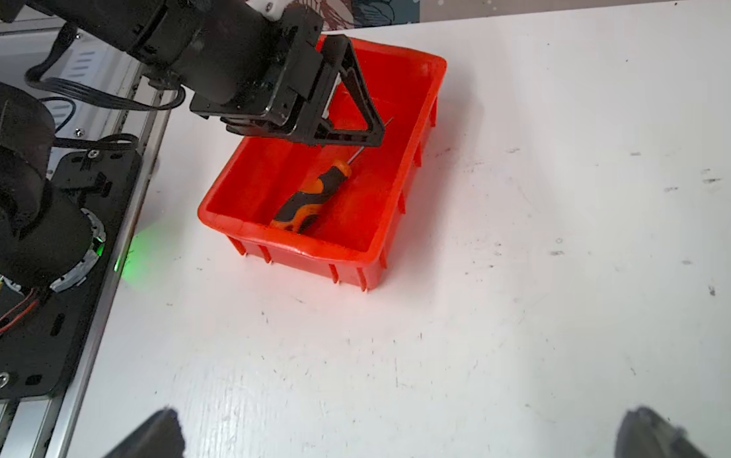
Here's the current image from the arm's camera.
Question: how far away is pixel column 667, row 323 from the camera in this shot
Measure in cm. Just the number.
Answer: 30.2

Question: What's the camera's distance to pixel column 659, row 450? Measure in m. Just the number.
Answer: 0.081

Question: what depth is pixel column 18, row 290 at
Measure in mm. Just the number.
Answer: 359

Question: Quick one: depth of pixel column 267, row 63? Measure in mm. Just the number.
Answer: 249

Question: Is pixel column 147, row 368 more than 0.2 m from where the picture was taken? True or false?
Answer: True.

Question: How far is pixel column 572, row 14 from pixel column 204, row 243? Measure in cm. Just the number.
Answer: 44.4

